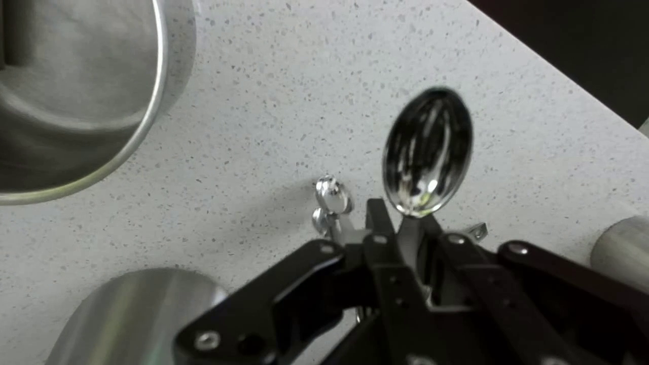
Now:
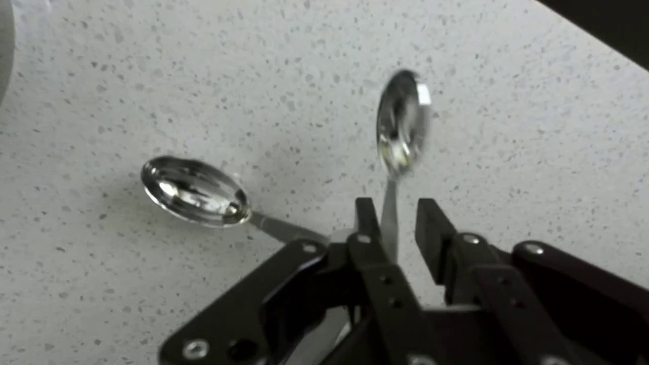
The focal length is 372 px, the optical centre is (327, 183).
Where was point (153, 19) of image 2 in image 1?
[272, 41]
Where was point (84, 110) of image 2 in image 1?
[223, 96]
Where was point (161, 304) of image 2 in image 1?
[254, 219]
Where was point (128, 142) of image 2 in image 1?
[247, 117]
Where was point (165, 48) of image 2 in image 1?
[277, 60]
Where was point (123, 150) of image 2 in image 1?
[243, 122]
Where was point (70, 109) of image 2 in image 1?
[215, 95]
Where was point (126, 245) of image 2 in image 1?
[238, 181]
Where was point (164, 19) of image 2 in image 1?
[279, 42]
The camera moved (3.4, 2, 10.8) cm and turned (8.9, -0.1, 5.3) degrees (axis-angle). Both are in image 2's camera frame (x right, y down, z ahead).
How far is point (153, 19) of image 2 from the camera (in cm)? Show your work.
In image 1: (272, 41)
Lens distortion: small
Corrected for the turn = (272, 41) rotated by (-8.9, 0.1, -5.3) degrees = (265, 109)
Shift in x = 265 - 153 = 112 px
Pixels from centre = 265 - 327 = -62 px
Depth = (focal length × move right - pixels from centre × move ahead) / shift = (372 × 3.4 - (-62) × 10.8) / 112 = (1264.8 - (-669.6)) / 112 = 1934.4 / 112 = 17.3 cm
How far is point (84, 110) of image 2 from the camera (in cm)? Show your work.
In image 1: (223, 96)
Lens distortion: small
Corrected for the turn = (223, 96) rotated by (-8.9, 0.1, -5.3) degrees = (221, 165)
Shift in x = 221 - 84 = 137 px
Pixels from centre = 221 - 327 = -106 px
Depth = (focal length × move right - pixels from centre × move ahead) / shift = (372 × 3.4 - (-106) × 10.8) / 137 = (1264.8 - (-1144.8)) / 137 = 2409.6 / 137 = 17.6 cm
